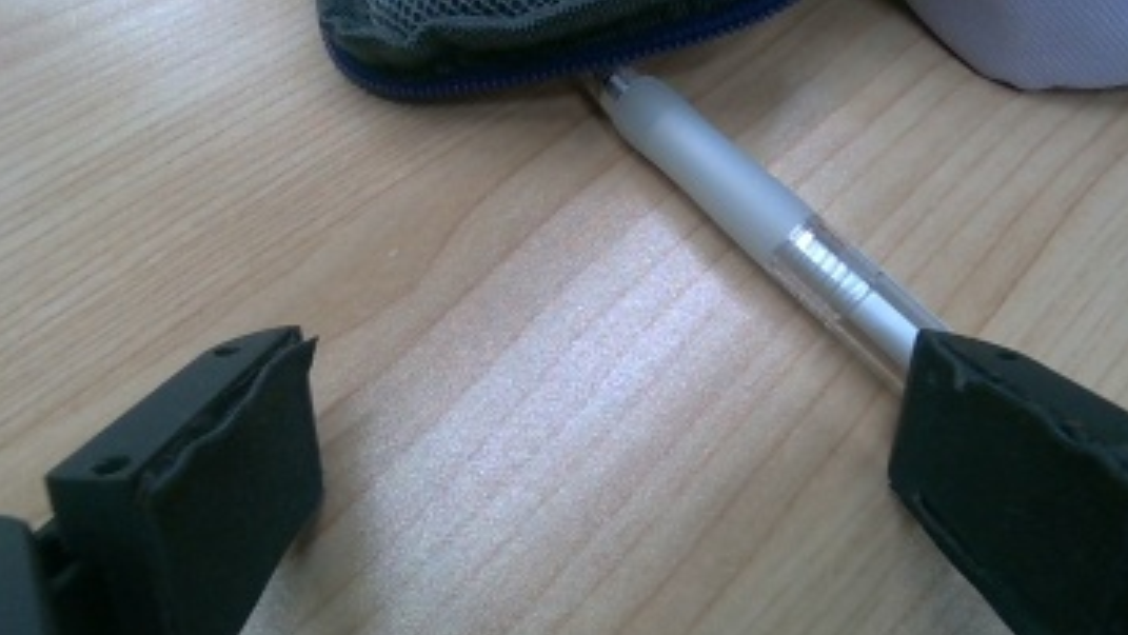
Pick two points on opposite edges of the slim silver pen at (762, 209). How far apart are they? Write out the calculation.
Real size ≈ 1.1 cm
Edges: (734, 240), (783, 187)
Apparent size = sqrt((783 - 734)^2 + (240 - 187)^2) = 72 px
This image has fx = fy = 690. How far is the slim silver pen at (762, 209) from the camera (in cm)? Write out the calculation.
Depth = focal length * real size / apparent size = 690 * 1.1 / 72 = 10.5 cm
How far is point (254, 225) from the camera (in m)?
0.118
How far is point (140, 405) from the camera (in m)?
0.070
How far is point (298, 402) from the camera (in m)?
0.084
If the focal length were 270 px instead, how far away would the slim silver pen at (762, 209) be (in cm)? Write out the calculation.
Depth = focal length * real size / apparent size = 270 * 1.1 / 72 = 4.1 cm
